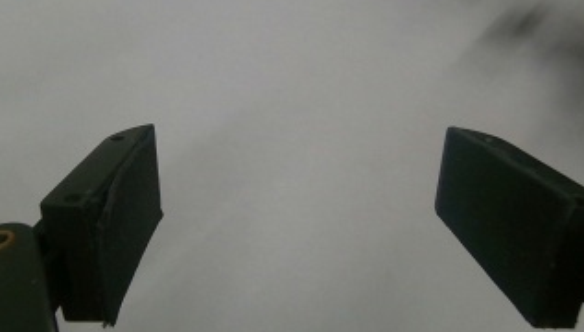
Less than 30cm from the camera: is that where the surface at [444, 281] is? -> yep
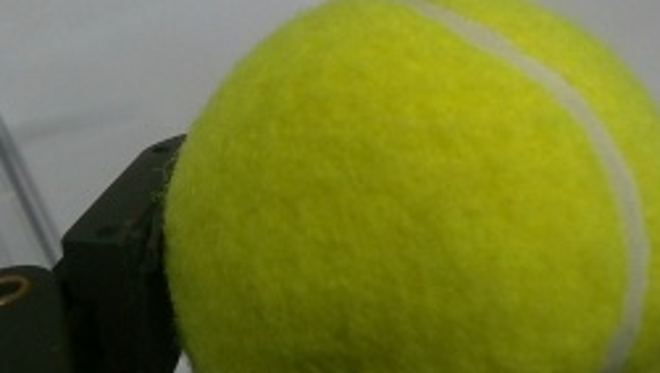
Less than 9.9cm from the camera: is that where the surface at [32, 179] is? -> nope
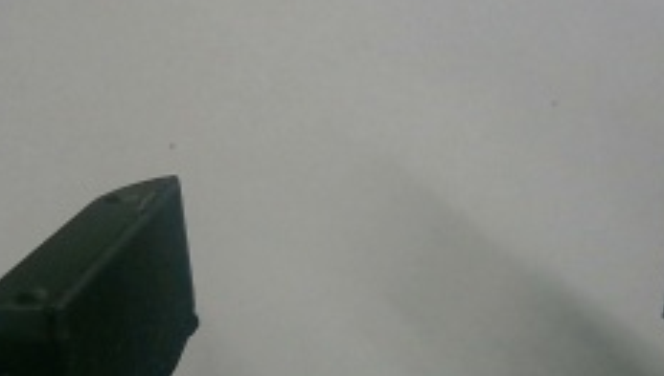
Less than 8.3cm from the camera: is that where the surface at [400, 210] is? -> nope
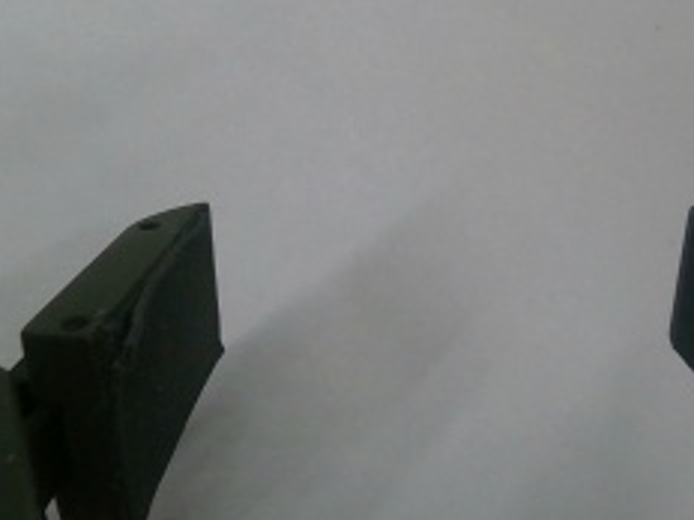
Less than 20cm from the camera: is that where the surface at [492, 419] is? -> yep
